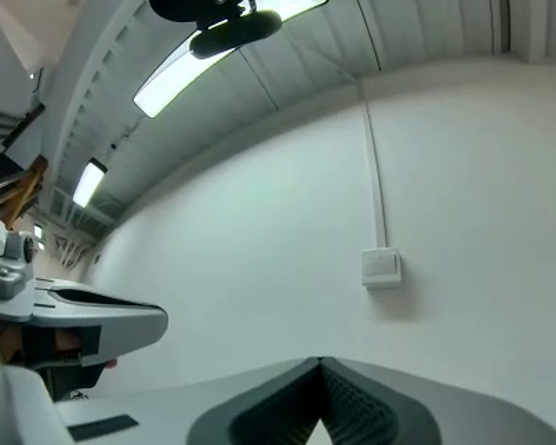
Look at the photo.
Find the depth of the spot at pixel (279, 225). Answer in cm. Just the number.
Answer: 69.9
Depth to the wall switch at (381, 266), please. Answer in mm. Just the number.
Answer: 383
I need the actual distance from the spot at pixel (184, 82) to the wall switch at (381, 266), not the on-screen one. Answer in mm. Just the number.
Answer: 1238
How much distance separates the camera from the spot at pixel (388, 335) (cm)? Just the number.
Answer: 33.4
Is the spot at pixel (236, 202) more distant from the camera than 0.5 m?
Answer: yes
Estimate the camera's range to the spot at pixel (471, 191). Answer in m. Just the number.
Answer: 0.364
